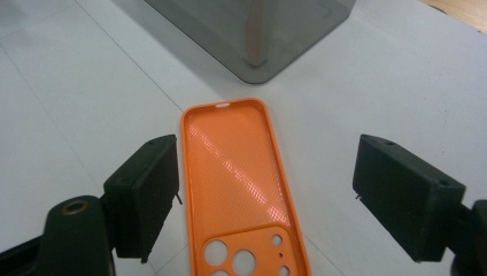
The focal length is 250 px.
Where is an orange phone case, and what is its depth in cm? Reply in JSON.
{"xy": [240, 214], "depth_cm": 18.7}
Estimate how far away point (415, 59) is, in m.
0.26
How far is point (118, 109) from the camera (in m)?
0.23
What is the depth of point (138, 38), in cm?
27.2
